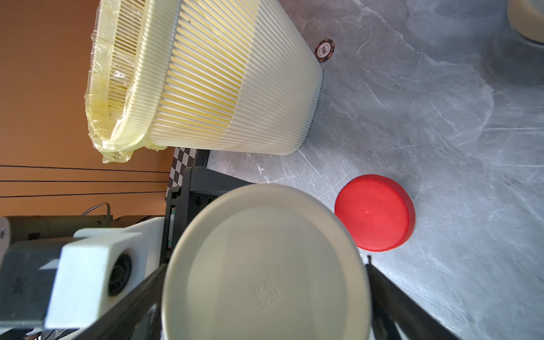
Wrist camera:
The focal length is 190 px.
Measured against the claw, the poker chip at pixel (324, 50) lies right.
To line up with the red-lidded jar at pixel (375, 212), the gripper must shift right.
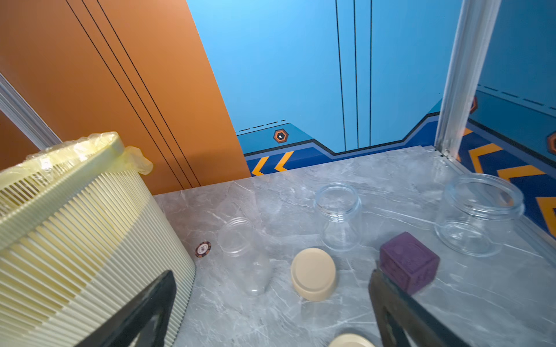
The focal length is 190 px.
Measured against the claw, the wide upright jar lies right.
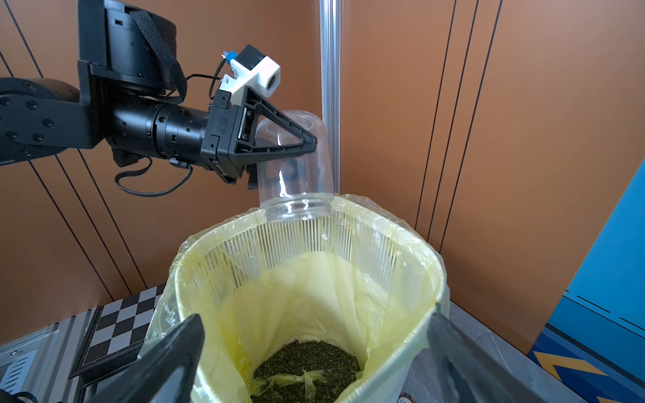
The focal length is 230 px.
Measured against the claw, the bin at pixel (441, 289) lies right.
